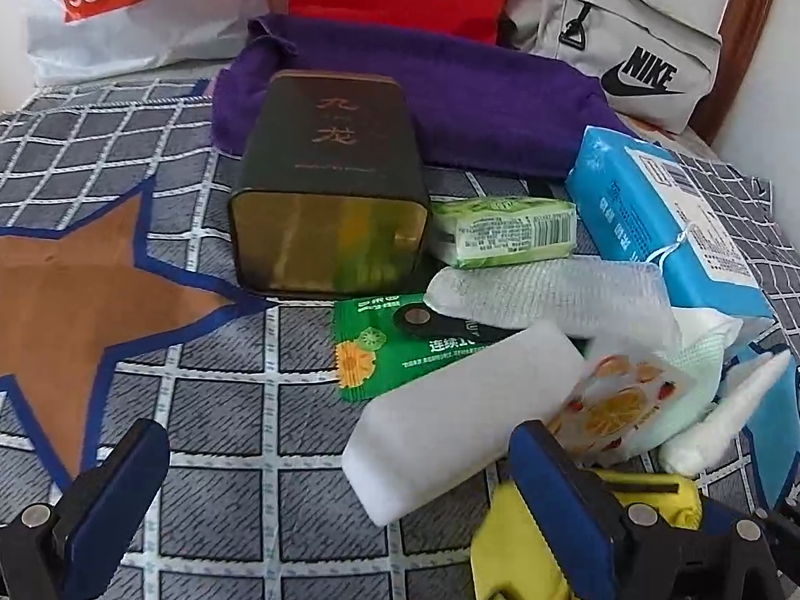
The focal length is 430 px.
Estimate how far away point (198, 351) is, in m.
0.177
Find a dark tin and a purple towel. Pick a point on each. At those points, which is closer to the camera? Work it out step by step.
Dark tin: at (330, 188), depth ≈ 15.6 cm
Purple towel: at (453, 96), depth ≈ 34.5 cm
Comparison: 15.6 < 34.5
Closer: dark tin
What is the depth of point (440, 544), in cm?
13.7
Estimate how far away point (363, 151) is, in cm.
17.1
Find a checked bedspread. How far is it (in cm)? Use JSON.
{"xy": [221, 399], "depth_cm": 16.4}
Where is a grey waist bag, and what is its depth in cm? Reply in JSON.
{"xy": [622, 47], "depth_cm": 35.6}
